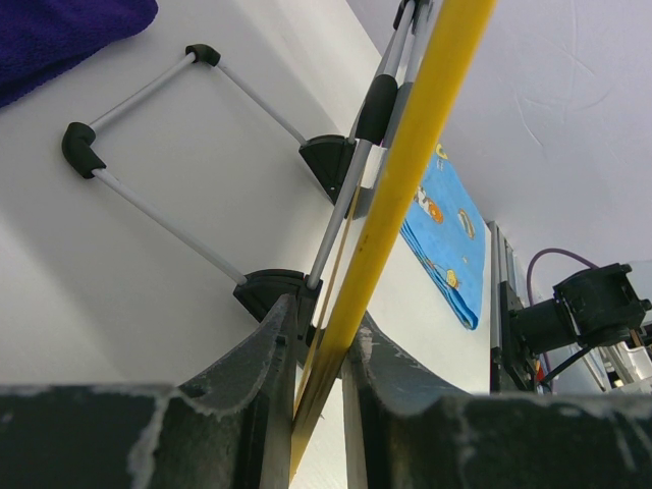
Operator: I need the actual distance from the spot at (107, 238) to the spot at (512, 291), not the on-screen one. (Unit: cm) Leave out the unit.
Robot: 60.2
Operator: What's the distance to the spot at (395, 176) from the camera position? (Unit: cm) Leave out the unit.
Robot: 7.8
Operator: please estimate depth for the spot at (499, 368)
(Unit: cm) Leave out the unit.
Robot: 48.5
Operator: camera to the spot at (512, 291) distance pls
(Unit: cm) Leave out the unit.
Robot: 65.5
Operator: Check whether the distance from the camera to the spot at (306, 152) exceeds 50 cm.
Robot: nope
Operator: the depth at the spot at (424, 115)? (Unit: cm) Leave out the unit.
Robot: 7.1
